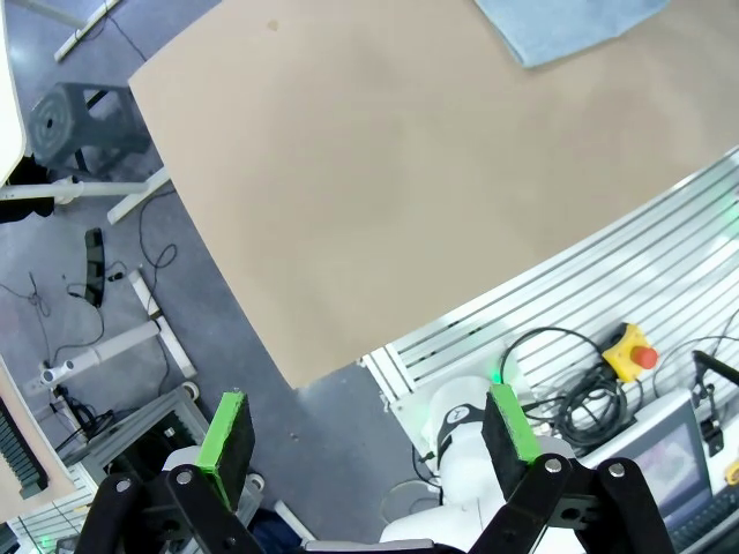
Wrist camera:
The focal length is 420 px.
1. Along the optical axis, what's the offset from the point at 465,440 to the point at 19,382? Reply in plain English.
1.36m.
2. Tell me which of the point at 394,507 and the point at 462,502 sits nearer to the lens. Reply in plain English.
The point at 462,502 is nearer.
3. depth from camera for the point at 176,308
Reply in plain English.
Depth: 1.63m.
4. distance the point at 465,440 and the point at 292,461
Reply in plain English.
I get 1.35m.
5. depth from camera for the point at 292,461
Reply in plain English.
That's 1.69m.
6. Any idea how far the point at 19,382 is from the point at 462,502? Reply in plain English.
Somewhere around 2.73m.
